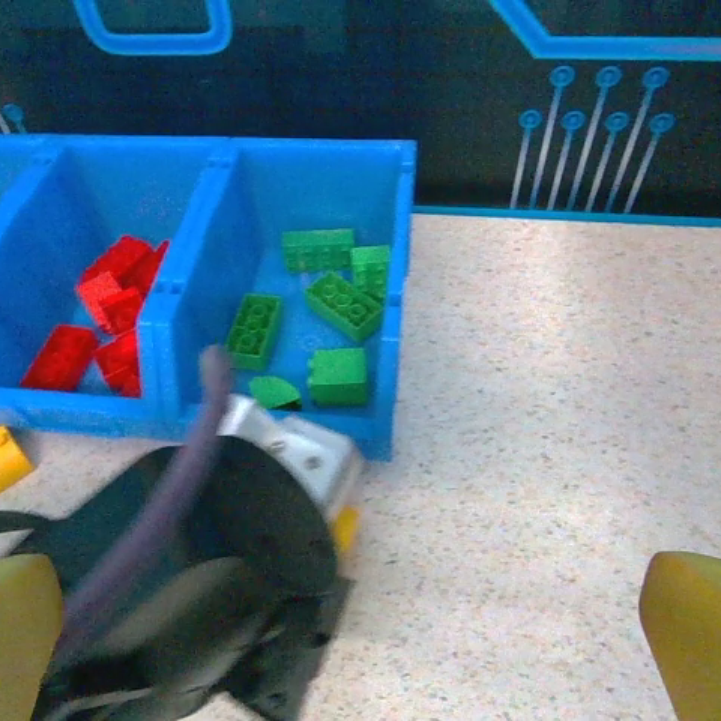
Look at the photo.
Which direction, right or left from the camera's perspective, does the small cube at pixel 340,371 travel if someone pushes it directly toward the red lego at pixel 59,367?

left

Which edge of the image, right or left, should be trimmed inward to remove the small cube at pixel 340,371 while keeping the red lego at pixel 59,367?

right

